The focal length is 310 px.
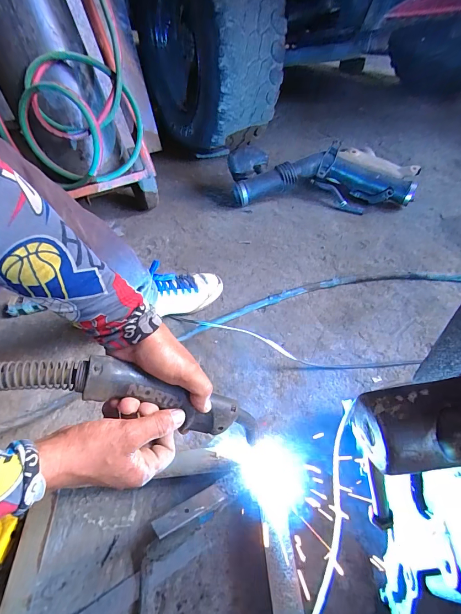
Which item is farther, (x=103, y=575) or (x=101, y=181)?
(x=101, y=181)

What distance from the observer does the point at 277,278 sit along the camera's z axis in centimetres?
80.5

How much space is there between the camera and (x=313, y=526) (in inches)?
16.39

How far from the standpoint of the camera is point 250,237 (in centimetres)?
92.1

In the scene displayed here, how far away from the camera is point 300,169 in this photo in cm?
102.8

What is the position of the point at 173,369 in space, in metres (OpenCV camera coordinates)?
(-0.056, 0.062, 0.312)

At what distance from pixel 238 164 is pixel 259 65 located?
0.267 metres

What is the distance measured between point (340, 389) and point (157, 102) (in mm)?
1493

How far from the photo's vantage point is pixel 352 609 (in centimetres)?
39.5

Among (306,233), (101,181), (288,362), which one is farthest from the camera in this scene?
(306,233)

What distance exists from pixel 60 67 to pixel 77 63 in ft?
0.127

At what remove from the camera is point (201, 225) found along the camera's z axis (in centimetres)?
99.5

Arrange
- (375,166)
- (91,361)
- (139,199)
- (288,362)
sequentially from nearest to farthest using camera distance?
1. (91,361)
2. (288,362)
3. (375,166)
4. (139,199)

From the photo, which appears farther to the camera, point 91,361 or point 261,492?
point 261,492

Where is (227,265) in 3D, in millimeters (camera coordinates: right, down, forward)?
(-8, -111, 844)

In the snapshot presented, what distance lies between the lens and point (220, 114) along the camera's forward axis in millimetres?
1024

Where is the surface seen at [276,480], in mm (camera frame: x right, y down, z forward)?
(67, 253, 455)

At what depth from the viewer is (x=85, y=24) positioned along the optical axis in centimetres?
108.7

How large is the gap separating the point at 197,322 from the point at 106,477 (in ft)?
1.412

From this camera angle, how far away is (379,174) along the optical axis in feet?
3.257

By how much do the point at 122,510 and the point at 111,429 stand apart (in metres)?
0.279

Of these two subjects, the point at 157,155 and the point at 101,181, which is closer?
the point at 101,181

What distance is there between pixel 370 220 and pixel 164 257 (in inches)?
24.76
